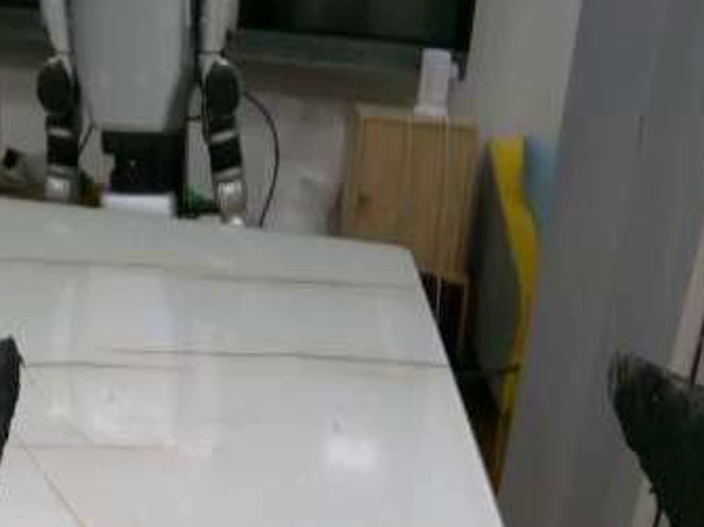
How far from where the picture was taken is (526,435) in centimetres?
175.7

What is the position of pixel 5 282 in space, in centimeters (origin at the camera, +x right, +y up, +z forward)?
(-37.4, -1.3, 68.9)

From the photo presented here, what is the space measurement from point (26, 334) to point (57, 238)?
287 millimetres

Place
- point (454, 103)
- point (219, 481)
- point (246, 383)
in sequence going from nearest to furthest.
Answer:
point (219, 481) → point (246, 383) → point (454, 103)

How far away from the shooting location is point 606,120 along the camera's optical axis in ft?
4.958

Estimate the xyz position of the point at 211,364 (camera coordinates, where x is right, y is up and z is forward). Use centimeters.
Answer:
(-12.6, -6.7, 59.3)

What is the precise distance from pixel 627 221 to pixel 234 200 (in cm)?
73.7

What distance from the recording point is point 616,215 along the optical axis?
1.424 metres

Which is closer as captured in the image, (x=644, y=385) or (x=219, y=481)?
(x=644, y=385)

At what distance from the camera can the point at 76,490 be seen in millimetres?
408

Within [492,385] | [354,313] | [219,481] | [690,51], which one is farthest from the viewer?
[492,385]

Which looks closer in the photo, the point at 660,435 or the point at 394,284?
the point at 660,435

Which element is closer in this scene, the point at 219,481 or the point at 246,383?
the point at 219,481

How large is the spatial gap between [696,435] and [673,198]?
1.133 m

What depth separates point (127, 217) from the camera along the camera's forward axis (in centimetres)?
97.3

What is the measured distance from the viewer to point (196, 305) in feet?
2.326

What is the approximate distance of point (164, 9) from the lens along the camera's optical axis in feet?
3.392

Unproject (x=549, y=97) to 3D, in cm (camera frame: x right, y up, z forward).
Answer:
(65.5, 41.6, 251.2)

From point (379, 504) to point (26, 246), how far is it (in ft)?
1.855

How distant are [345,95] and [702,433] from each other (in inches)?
95.33

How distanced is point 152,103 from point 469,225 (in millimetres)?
1475

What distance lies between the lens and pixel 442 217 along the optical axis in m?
2.326

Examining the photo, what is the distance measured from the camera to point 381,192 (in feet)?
7.518
